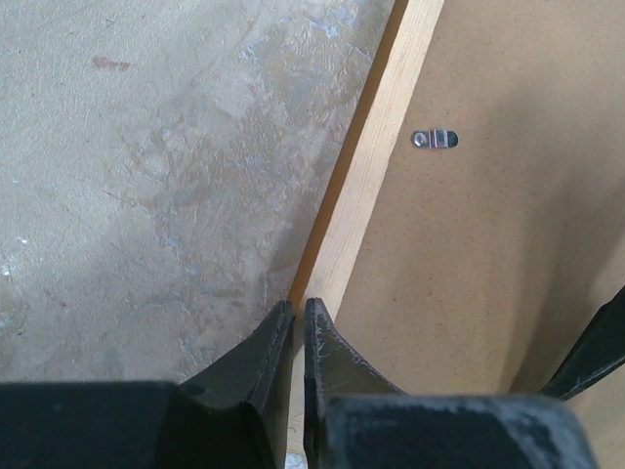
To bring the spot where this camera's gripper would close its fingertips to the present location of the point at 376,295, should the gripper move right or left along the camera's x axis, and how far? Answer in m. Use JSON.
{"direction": "right", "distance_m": 0.030}

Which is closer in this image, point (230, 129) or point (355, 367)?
point (355, 367)

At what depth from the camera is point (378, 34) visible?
0.596ft

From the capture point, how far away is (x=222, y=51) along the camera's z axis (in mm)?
162

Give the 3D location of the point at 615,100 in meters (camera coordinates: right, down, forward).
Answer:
(0.160, -0.071, 0.215)

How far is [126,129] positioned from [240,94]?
44 millimetres

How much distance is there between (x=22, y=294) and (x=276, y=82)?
119 mm

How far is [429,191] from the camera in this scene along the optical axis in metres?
0.18

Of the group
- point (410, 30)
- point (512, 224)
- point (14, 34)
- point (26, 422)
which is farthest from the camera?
point (512, 224)

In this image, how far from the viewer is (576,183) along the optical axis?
20.5 centimetres

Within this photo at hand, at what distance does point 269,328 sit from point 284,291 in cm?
5.6

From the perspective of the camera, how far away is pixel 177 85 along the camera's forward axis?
157 mm

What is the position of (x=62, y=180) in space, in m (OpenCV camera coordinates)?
(-0.086, -0.019, 0.146)

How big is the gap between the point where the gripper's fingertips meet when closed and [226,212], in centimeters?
4.7

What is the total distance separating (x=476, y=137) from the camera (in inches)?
7.42

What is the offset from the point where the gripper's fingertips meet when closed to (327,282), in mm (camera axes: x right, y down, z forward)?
(9, -9, 7)

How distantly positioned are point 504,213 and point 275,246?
0.353 feet

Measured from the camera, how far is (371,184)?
6.34 inches

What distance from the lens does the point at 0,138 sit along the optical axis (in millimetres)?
141

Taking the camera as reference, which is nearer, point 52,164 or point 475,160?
point 52,164

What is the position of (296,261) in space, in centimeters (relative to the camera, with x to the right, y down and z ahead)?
(-0.6, 1.1, 16.9)

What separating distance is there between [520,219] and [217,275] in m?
0.14

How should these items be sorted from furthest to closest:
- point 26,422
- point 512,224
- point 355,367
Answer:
point 512,224 > point 355,367 > point 26,422

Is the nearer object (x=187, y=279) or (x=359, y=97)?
(x=187, y=279)

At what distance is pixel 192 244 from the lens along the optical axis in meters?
0.16

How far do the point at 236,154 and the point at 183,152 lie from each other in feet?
0.07

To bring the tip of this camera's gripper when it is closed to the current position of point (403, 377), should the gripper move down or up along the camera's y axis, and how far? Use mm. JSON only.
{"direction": "down", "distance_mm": 34}
